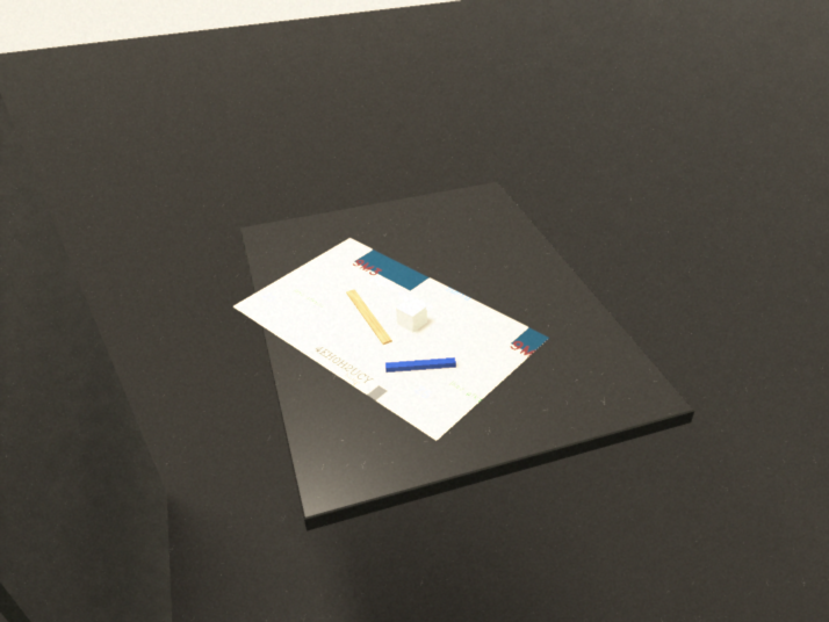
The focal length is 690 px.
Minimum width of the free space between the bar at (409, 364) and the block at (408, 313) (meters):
0.077
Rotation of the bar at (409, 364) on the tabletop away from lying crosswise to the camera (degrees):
5
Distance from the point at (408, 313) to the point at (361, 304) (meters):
0.110
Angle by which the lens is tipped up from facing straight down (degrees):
51
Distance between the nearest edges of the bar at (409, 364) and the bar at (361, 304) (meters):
0.052
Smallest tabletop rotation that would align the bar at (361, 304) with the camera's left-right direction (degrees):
63
